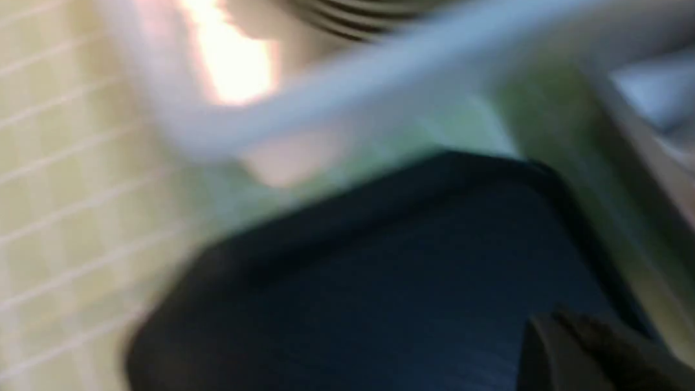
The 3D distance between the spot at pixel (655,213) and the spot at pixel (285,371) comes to 276 millimeters.
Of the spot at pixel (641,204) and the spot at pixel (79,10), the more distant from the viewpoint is the spot at pixel (79,10).
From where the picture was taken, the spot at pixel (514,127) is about 436 millimeters away.
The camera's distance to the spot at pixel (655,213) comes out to 408 millimeters.
